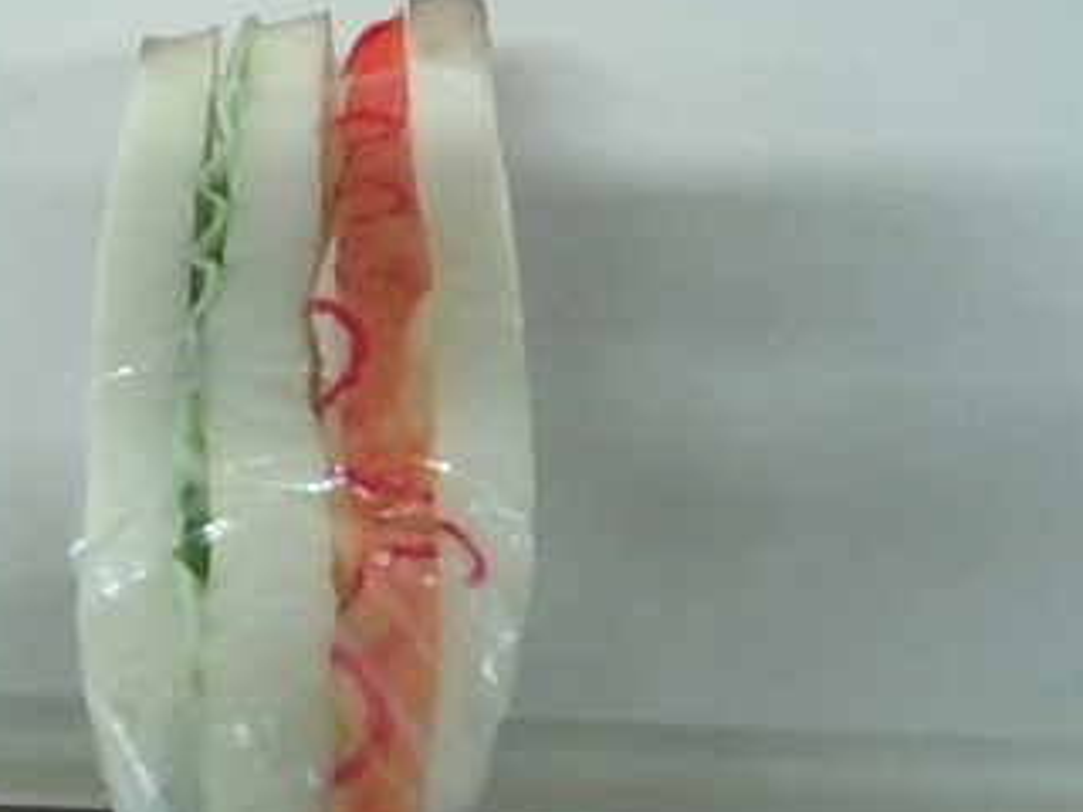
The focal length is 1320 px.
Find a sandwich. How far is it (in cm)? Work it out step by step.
Position in the image: (306, 546)
Edge pixels: (76, 571), (533, 571)
Size in the image = 533 − 76 = 457 px
Real size ≈ 4.6 cm
Depth = focal length × real size / size in the image = 1320 × 4.6 / 457 = 13.3 cm
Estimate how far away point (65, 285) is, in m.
0.239
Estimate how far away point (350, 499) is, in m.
0.132
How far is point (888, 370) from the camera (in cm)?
24.5
